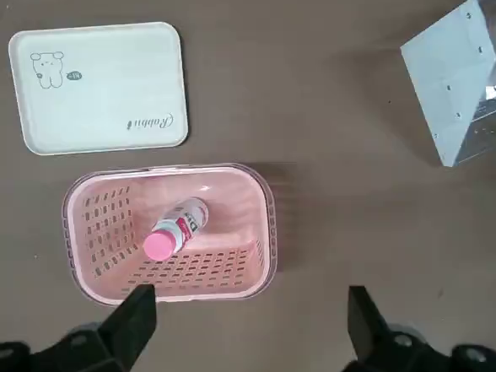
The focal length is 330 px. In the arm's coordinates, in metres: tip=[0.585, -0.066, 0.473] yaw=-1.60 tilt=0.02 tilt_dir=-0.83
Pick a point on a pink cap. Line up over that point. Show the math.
Pink cap: pixel (160, 243)
Going straight down, the gripper lands at: (265, 196)
Error right in the image ≈ -0.139 m
Error up in the image ≈ -0.059 m
Image right, in the arm's axes = (cos(yaw), sin(yaw)) = (cos(-1.60), sin(-1.60)) = (-0.029, -1.000)
Image up, in the arm's axes = (-sin(yaw), cos(yaw)) = (1.000, -0.029)
Move = error right × image right + error up × image up = -0.139 × (-0.029, -1.000) + (-0.059) × (1.000, -0.029) = (-0.055, 0.141) m
Goal = tip + move = (0.585, -0.066) + (-0.055, 0.141) = (0.530, 0.075) m
Distance to move = √((-0.055)² + 0.141²) = 0.151 m
Lined up before the move (within 0.02 m)? 0.151 ≥ 0.02, so no
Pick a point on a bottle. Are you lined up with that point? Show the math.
Bottle: pixel (186, 218)
Going straight down, the gripper lands at: (265, 196)
Error right in the image ≈ -0.123 m
Error up in the image ≈ -0.041 m
Image right, in the arm's axes = (cos(yaw), sin(yaw)) = (cos(-1.60), sin(-1.60)) = (-0.029, -1.000)
Image up, in the arm's axes = (-sin(yaw), cos(yaw)) = (1.000, -0.029)
Move = error right × image right + error up × image up = -0.123 × (-0.029, -1.000) + (-0.041) × (1.000, -0.029) = (-0.037, 0.124) m
Goal = tip + move = (0.585, -0.066) + (-0.037, 0.124) = (0.548, 0.058) m
Distance to move = √((-0.037)² + 0.124²) = 0.129 m
Lined up (within 0.02 m)? 0.129 ≥ 0.02, so no
